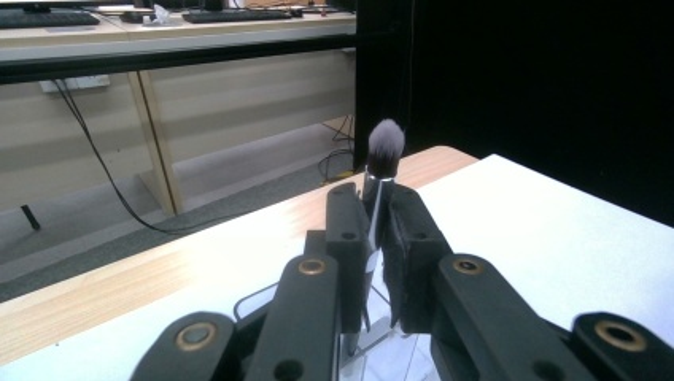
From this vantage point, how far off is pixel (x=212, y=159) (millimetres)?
1783 millimetres
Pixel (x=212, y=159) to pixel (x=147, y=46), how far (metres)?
0.867 metres
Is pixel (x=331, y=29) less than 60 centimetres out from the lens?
no
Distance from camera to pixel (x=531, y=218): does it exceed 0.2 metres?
yes
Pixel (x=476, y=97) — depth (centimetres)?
117.2 centimetres
